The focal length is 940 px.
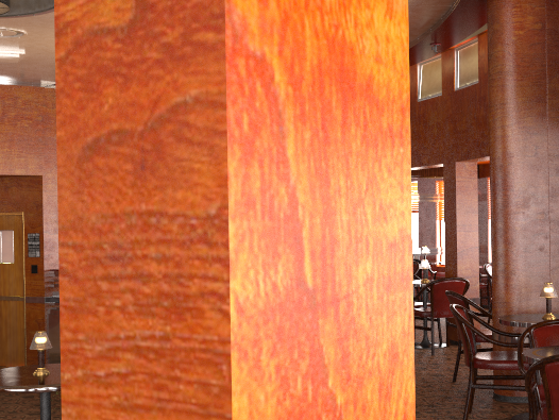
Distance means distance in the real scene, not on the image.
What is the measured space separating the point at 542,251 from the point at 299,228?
646 cm

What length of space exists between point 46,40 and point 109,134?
8.64 metres

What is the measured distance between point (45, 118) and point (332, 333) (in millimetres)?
11490

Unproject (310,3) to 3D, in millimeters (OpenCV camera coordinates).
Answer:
(34, -224, 1027)

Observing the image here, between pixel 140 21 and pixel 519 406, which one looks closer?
pixel 140 21

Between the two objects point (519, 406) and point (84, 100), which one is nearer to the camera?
point (84, 100)

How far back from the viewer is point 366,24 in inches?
43.7

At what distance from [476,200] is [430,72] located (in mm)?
1704

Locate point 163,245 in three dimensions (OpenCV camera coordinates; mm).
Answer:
(-119, 36, 979)

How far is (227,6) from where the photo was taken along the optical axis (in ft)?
3.03

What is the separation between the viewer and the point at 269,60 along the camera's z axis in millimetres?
971

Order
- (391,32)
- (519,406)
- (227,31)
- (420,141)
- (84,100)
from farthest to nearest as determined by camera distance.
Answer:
(420,141) > (519,406) > (391,32) > (84,100) > (227,31)

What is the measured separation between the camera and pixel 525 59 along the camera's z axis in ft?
23.5

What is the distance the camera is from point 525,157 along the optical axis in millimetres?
7149

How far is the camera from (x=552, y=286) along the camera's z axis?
255 inches

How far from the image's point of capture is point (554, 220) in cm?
712

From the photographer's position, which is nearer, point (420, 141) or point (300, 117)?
point (300, 117)

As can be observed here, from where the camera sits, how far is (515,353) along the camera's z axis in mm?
6693

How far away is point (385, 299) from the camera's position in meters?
1.13

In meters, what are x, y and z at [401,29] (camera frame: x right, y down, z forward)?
(0.15, -0.23, 1.17)

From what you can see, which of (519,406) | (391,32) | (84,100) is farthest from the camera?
(519,406)

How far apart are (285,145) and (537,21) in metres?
6.62

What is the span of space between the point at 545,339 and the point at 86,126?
4.90 m
